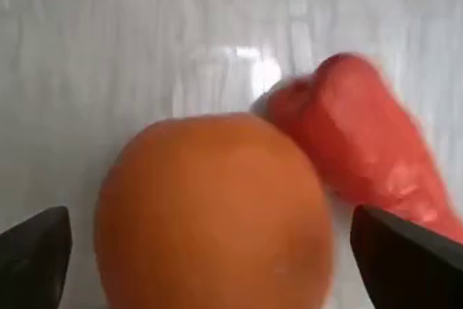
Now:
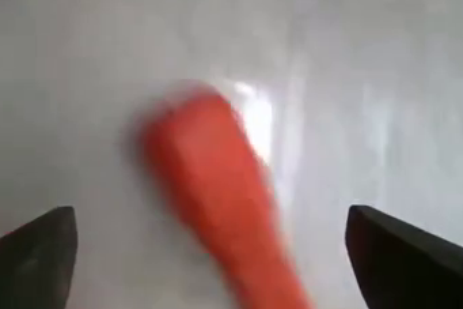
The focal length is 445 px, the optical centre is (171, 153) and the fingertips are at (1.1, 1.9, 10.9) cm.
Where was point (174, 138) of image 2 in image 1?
[325, 107]
